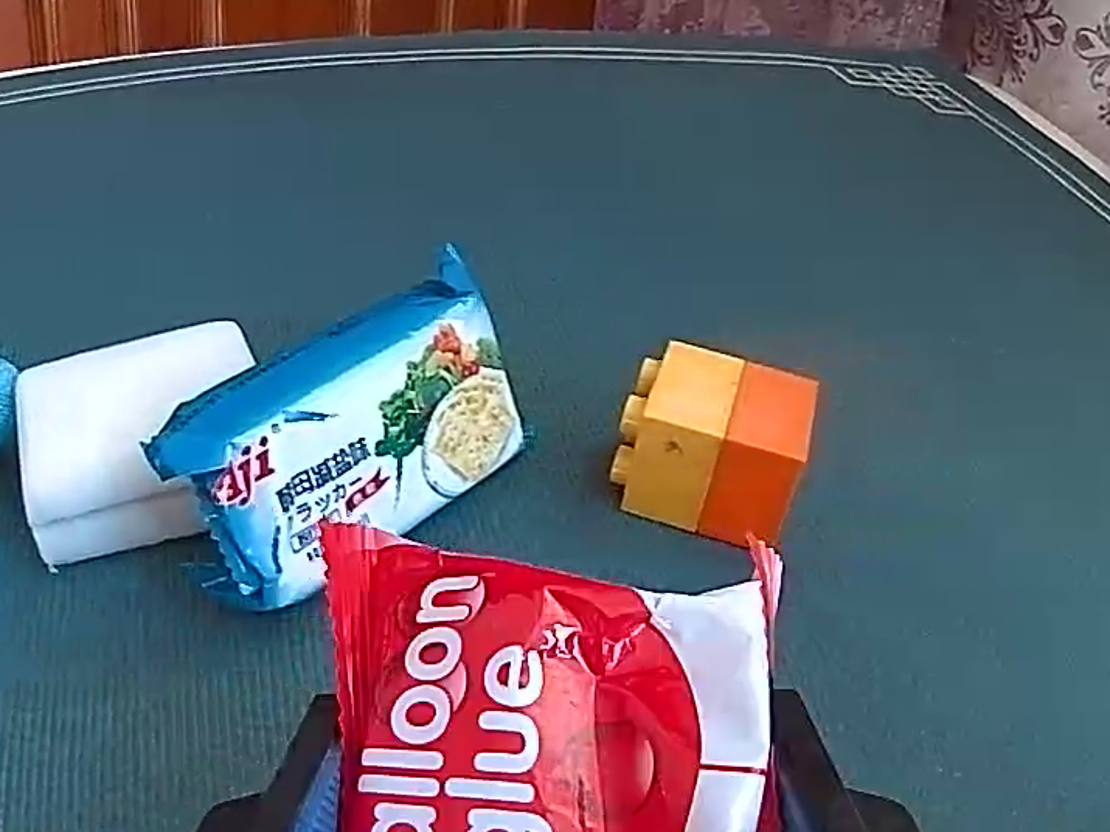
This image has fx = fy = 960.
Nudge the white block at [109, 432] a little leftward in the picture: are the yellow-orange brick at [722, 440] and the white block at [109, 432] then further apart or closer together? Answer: further apart
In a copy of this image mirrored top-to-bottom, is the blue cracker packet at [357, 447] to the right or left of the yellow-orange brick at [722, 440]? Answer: left
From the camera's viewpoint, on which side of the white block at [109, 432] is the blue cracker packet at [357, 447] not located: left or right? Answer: left
